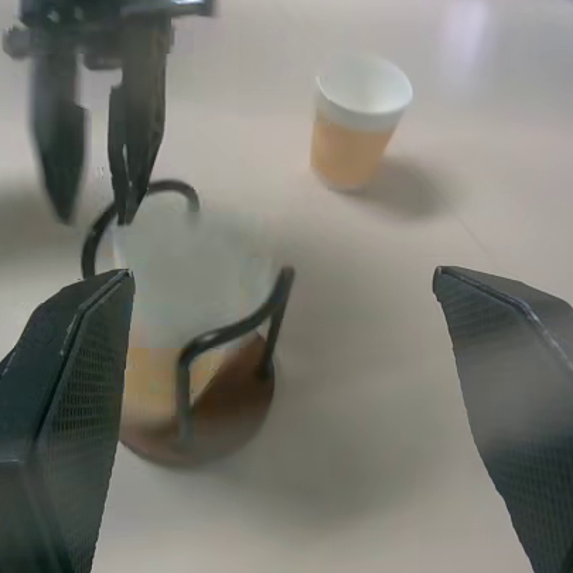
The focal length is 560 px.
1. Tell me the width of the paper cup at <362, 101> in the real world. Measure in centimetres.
6.0 centimetres.
